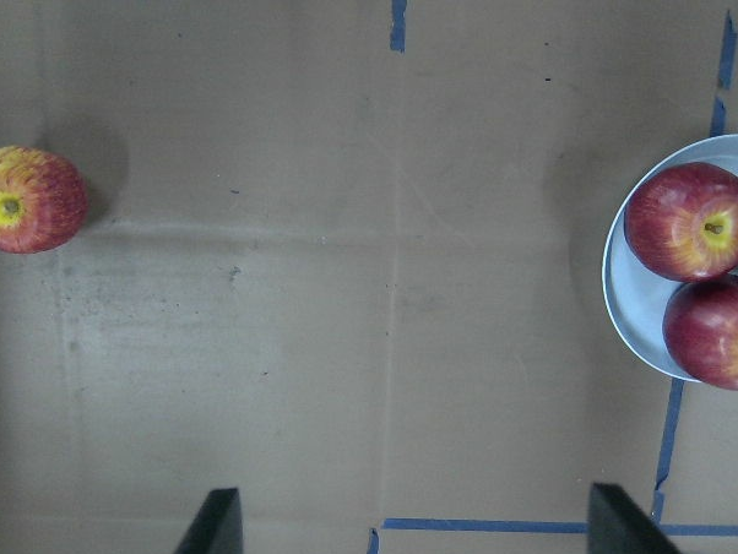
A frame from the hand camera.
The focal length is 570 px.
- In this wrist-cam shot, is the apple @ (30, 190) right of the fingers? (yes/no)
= no
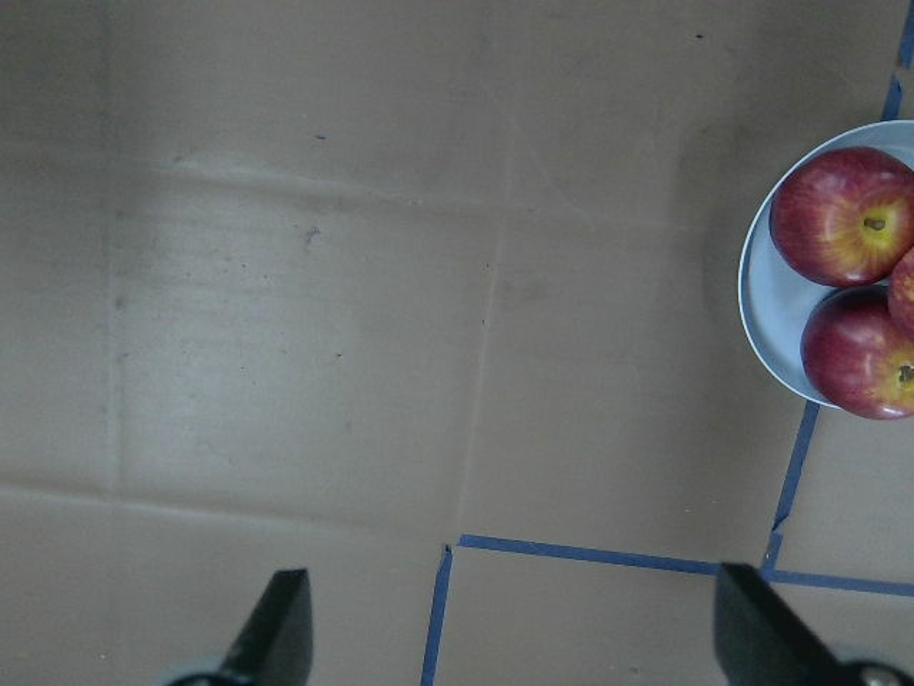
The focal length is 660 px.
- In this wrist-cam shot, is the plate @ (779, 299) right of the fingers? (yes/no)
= yes
